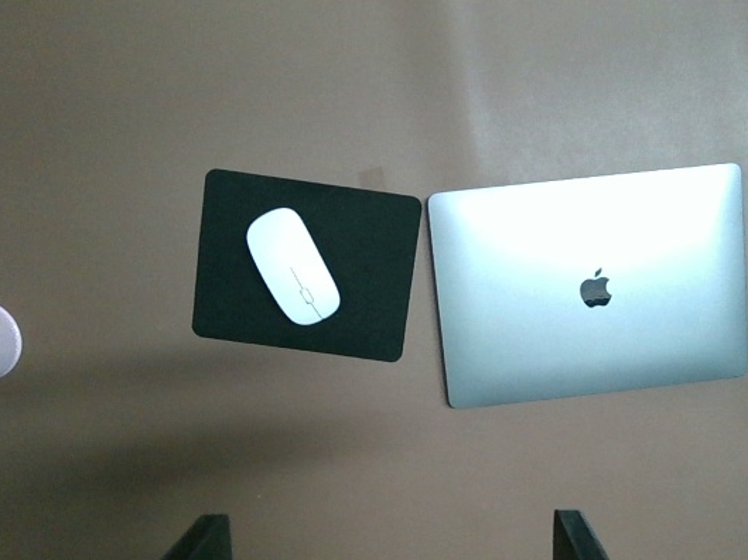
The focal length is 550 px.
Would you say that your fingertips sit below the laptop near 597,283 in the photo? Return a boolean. True.
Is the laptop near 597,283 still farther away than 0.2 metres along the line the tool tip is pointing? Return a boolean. True
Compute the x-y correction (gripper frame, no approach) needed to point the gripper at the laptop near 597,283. Move 172 millimetres right and 62 millimetres up.
